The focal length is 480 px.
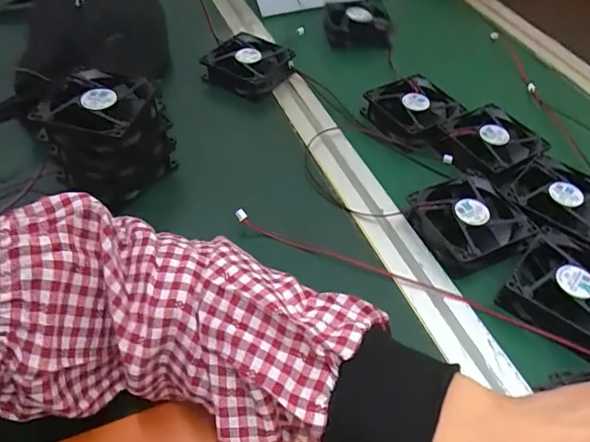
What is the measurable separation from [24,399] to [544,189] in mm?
420

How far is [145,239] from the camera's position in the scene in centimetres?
26.3

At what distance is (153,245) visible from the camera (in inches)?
10.35

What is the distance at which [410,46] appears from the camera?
0.575 metres

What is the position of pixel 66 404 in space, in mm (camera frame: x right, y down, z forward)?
(-115, 93, 239)

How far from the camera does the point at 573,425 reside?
0.667 feet

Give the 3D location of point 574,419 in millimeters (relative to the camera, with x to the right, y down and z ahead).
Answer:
(119, 85, 206)

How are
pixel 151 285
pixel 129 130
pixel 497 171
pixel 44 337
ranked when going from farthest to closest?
pixel 497 171, pixel 129 130, pixel 151 285, pixel 44 337

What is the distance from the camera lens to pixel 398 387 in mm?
284

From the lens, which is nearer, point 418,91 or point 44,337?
point 44,337

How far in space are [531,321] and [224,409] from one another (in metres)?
0.242

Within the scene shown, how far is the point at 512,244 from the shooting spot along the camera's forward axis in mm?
385

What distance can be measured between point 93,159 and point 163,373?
0.711ft

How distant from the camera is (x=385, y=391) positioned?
11.24 inches

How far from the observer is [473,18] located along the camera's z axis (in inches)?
25.60

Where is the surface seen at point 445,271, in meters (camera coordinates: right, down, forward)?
(0.123, 0.041, 0.394)

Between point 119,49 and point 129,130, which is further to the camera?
point 119,49

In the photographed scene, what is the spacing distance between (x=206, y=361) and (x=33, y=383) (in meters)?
0.079

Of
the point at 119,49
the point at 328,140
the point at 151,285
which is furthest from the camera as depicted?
the point at 119,49

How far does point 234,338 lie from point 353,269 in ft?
0.580

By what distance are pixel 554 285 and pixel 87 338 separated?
0.322 meters

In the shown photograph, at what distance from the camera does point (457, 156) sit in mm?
482

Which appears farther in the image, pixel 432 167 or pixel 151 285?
pixel 432 167
